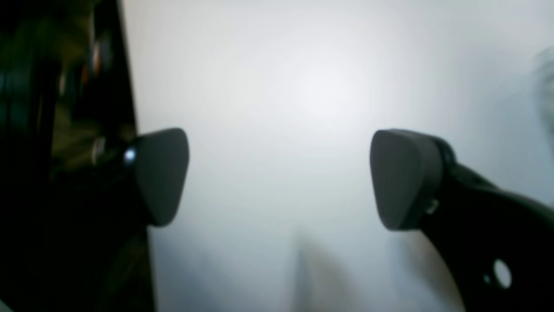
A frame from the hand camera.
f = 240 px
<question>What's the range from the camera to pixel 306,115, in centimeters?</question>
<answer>roughly 27.4 centimeters</answer>
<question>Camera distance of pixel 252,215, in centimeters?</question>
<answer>roughly 29.9 centimeters</answer>
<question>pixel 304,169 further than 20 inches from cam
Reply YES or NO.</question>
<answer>NO</answer>
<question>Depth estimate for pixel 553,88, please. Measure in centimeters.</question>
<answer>roughly 18.0 centimeters</answer>
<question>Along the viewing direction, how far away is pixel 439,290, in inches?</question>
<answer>roughly 8.2 inches</answer>
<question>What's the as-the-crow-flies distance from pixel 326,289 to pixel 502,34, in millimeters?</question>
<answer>roughly 291 millimeters</answer>
